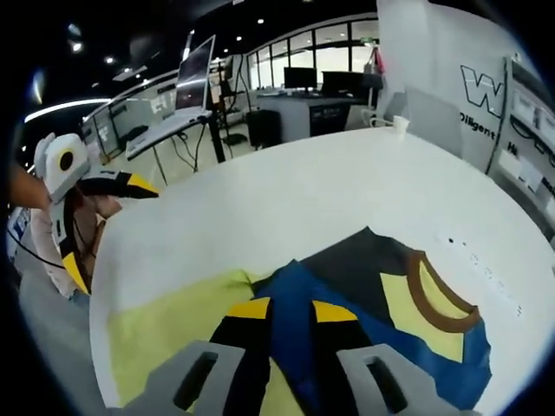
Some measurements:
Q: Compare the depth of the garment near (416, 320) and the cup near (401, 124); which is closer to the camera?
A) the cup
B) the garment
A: B) the garment
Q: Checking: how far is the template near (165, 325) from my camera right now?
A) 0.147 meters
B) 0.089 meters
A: A) 0.147 meters
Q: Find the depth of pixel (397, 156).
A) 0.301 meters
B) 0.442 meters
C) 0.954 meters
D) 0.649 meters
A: B) 0.442 meters
